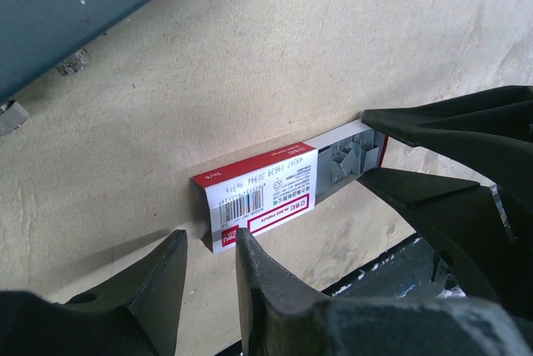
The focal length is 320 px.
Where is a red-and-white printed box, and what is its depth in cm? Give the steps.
Pixel: (259, 190)
Opposite edges: (251, 157), (274, 227)
Size in pixels = sqrt((274 - 251)**2 + (227 - 157)**2) = 74 px
Actual size ~ 4.0 cm
Depth = focal length * actual size / size in pixels = 320 * 4.0 / 74 = 17.3 cm
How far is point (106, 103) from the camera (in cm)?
11.9
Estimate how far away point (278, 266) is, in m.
0.097
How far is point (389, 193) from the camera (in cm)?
19.0
